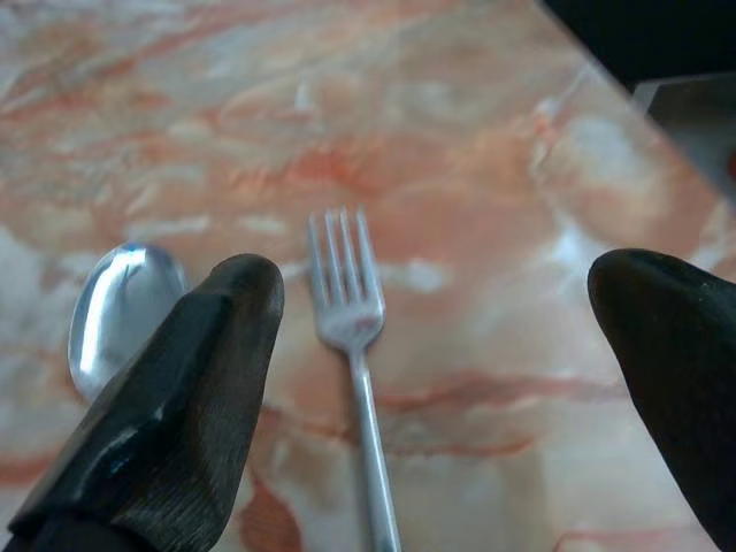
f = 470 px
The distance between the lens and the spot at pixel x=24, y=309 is 17.4 cm.
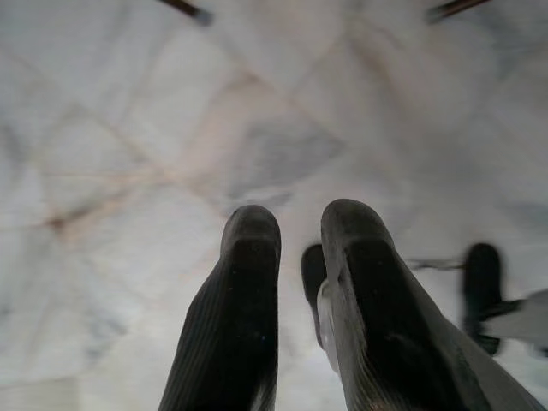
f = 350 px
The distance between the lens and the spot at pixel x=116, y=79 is 77.9 cm.
